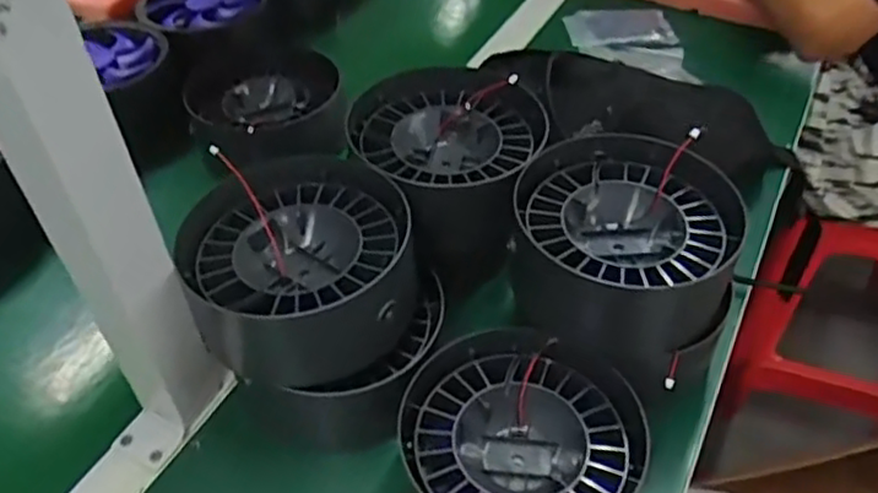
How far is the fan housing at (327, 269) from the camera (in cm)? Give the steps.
Opposite edges: (175, 265), (416, 265)
True span ≈ 15.0 cm
Span in pixels = 416 - 175 = 241 px
Focal length ≈ 750 px
Depth = focal length × true span / span in pixels = 750 × 15.0 / 241 = 46.7 cm
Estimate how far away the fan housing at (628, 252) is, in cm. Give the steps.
Opposite edges: (628, 134), (628, 372)
True span ≈ 15.4 cm
Span in pixels = 372 - 134 = 238 px
Depth = focal length × true span / span in pixels = 750 × 15.4 / 238 = 48.5 cm
